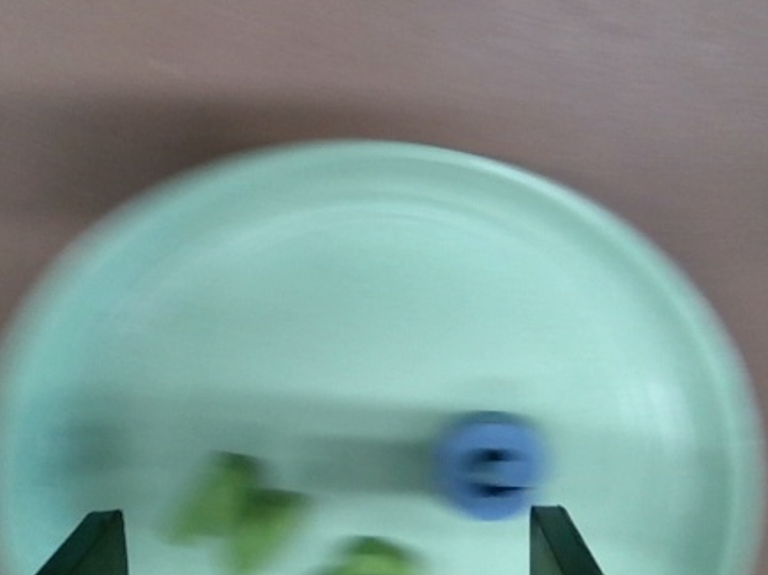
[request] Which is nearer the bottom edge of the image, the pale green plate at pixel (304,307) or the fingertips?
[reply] The fingertips
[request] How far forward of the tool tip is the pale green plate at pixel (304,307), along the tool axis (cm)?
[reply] About 2.7 centimeters
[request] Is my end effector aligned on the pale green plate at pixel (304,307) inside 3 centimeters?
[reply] No
